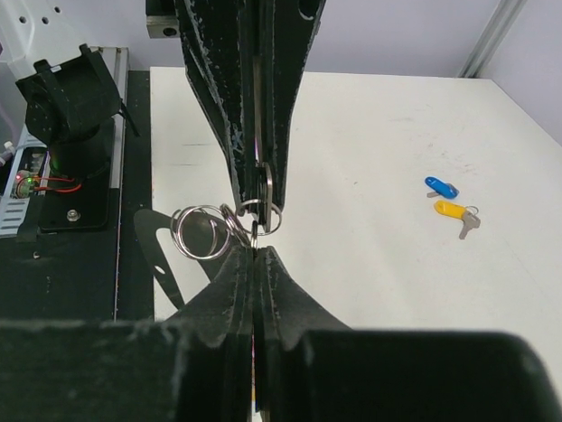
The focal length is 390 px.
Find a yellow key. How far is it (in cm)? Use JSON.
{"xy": [447, 209], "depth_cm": 52.9}
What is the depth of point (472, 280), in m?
0.456
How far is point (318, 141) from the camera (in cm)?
59.2
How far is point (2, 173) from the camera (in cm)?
46.8
